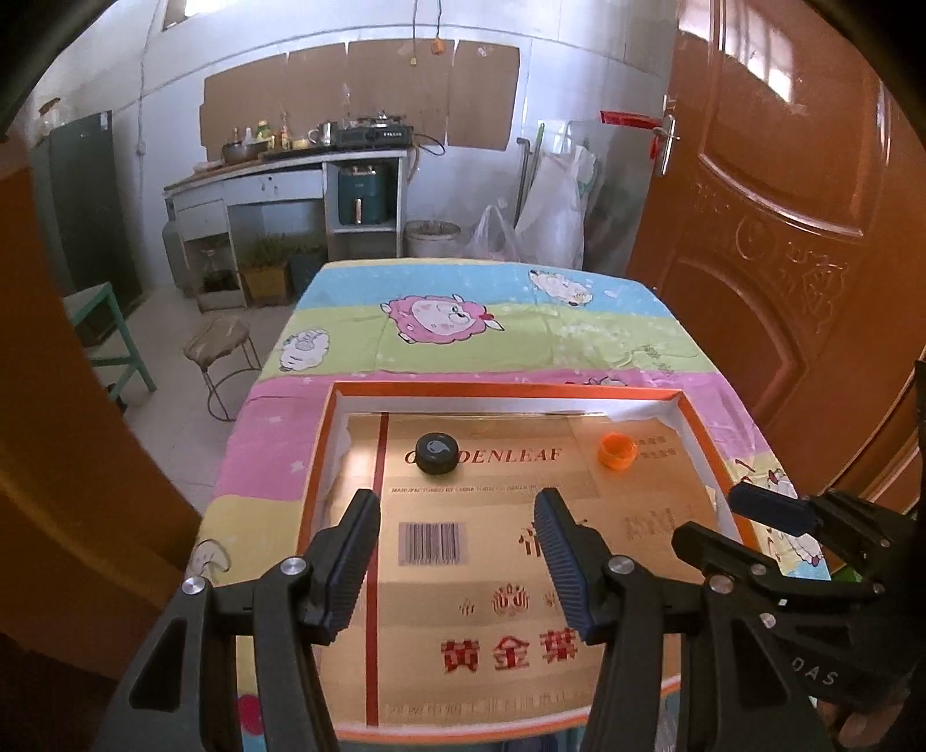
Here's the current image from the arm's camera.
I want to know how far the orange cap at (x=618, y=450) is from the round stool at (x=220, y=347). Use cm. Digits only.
112.8
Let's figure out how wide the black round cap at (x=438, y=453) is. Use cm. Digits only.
3.1
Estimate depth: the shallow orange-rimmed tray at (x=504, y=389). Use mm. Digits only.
268
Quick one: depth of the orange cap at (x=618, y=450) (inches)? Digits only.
10.1
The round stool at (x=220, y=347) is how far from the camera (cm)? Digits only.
93.1
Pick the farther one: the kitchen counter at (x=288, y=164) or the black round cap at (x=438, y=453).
kitchen counter
